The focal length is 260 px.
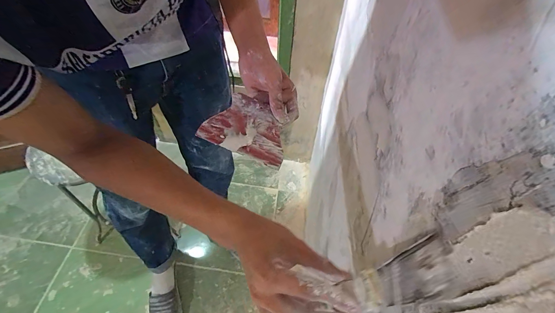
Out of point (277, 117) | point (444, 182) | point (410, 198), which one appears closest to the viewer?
point (444, 182)

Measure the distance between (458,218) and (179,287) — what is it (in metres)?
1.094

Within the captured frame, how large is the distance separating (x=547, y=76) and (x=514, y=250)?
0.073m

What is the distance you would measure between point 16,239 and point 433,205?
1544 mm

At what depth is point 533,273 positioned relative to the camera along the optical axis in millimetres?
102

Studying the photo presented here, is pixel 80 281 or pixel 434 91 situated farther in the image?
pixel 80 281

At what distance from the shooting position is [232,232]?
30.0 cm

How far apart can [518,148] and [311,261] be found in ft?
0.694

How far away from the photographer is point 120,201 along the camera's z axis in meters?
0.686

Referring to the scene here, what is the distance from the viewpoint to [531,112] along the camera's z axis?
11.2 cm

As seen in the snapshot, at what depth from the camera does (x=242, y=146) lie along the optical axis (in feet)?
1.188

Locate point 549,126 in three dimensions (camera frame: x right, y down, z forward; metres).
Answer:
(0.107, -0.012, 0.104)

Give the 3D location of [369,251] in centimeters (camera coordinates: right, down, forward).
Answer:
(10.7, 11.0, 30.7)

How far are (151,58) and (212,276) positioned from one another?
0.880 metres

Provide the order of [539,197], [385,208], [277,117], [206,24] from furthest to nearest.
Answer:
[206,24]
[277,117]
[385,208]
[539,197]

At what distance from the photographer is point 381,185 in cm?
28.7

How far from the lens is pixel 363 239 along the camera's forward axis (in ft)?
1.088

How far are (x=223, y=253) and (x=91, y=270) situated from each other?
1.713 ft

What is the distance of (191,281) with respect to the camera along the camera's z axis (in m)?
1.043

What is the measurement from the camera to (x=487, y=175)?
0.135 meters

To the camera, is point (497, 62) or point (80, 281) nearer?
point (497, 62)

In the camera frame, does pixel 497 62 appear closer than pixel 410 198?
Yes

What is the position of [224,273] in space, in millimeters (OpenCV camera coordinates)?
(-213, 472, 1072)
